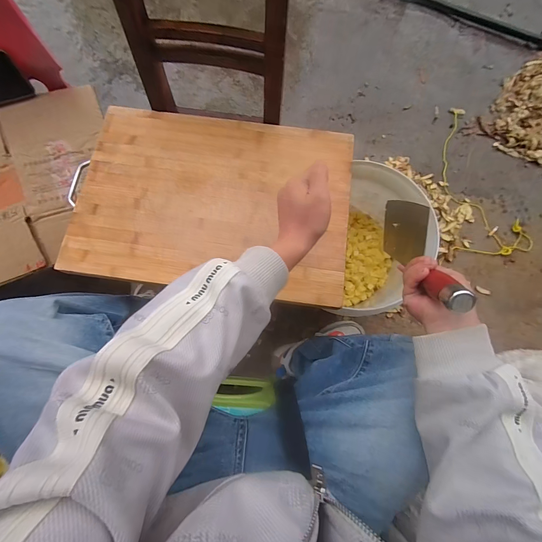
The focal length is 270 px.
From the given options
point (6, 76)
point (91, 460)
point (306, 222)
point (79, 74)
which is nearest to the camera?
point (91, 460)

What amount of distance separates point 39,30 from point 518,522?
5.683 feet

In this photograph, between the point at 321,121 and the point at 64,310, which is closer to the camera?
the point at 64,310

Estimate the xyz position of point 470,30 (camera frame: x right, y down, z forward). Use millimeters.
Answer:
(752, -907, 1010)

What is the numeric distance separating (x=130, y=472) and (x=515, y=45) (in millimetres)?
1618

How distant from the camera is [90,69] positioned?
96.5 centimetres

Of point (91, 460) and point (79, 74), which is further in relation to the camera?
point (79, 74)

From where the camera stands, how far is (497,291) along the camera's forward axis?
812 millimetres

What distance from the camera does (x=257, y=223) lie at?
0.474 m

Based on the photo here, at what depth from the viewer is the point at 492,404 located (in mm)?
261

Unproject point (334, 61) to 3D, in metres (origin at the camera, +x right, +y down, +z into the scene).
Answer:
(0.229, -0.758, 0.971)

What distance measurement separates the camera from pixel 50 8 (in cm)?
104.8

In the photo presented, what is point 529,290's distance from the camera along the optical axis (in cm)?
81.7

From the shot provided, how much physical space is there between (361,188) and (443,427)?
0.541 meters

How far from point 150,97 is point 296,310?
1.994ft

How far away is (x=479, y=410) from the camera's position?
26.2cm

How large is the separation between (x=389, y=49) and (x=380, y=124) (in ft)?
1.039

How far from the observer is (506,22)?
1.028 meters

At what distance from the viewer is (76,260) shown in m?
0.457

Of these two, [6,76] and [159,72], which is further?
[6,76]

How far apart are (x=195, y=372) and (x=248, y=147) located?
439 mm

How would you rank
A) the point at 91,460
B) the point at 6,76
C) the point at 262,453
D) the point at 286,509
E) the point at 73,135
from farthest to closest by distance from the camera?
1. the point at 6,76
2. the point at 73,135
3. the point at 262,453
4. the point at 286,509
5. the point at 91,460

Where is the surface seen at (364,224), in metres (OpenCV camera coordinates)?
(0.254, -0.128, 0.732)
